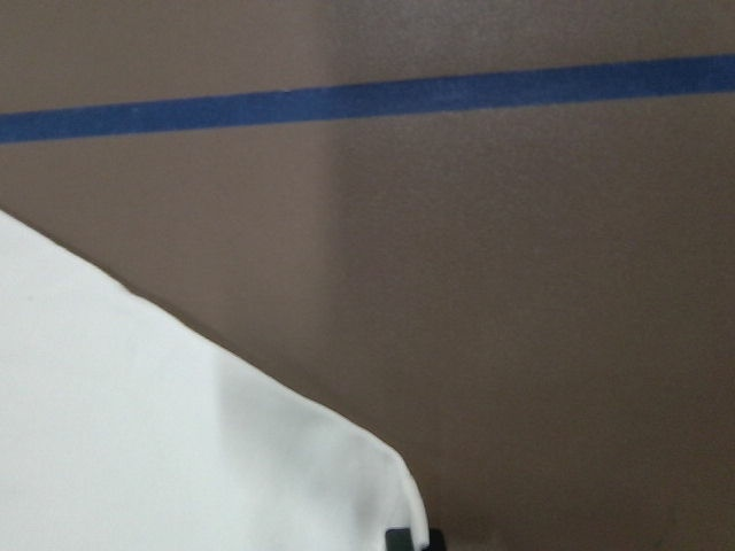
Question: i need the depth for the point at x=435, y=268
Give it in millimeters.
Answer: Estimated at 158 mm.

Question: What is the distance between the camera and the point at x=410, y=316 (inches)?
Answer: That's 6 in.

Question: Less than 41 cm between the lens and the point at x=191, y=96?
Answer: Yes.

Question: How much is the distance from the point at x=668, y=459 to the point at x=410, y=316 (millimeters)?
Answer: Around 82 mm, point to point.

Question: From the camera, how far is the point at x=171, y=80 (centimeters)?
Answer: It's 17 cm away.

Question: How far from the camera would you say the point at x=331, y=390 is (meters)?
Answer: It's roughly 0.16 m from the lens.

